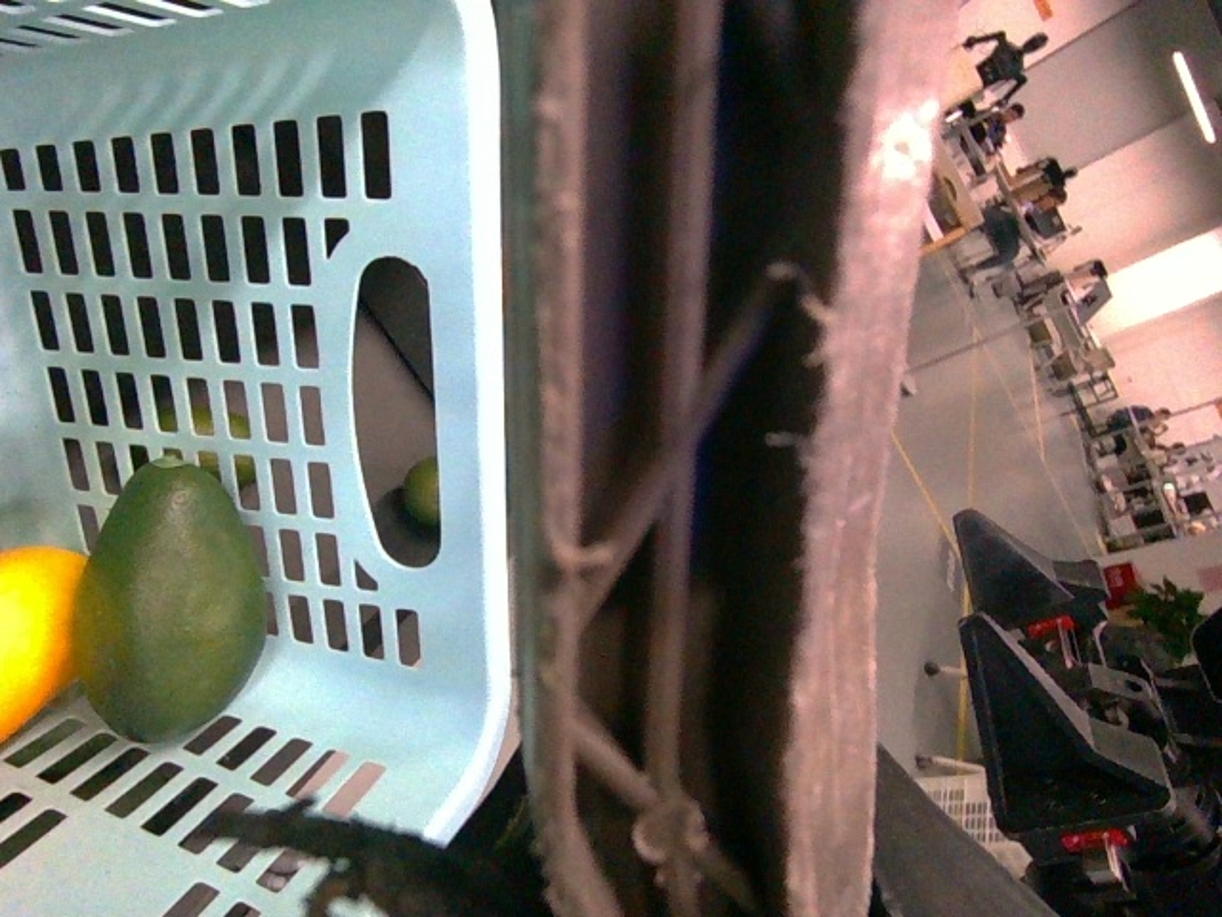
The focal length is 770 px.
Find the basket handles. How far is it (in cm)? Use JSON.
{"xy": [474, 363], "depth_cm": 23.8}
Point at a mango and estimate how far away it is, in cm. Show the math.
Location: (29, 633)
Edge pixels: (42, 547), (42, 707)
Size in pixels = 707 − 547 = 160 px
True size ≈ 5.6 cm
Depth = focal length × true size / size in pixels = 770 × 5.6 / 160 = 26.9 cm
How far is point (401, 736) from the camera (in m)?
0.277
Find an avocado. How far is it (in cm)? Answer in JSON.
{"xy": [168, 602], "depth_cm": 25.7}
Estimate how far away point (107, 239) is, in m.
0.272
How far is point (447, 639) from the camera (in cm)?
27.4
